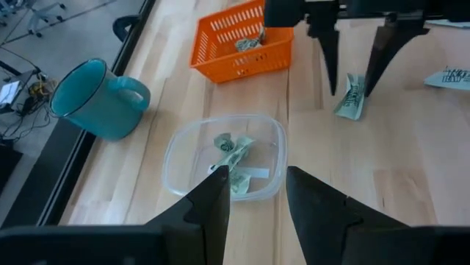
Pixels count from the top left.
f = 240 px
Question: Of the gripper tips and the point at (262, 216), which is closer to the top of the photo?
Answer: the gripper tips

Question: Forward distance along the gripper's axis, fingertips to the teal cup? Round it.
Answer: 0.25 m

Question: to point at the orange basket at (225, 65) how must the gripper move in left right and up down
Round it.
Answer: 0.03 m to the left and 0.03 m up

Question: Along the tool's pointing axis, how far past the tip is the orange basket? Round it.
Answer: 0.25 m

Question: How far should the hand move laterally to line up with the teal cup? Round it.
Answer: 0.21 m to the left

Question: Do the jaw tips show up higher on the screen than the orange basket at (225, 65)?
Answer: no

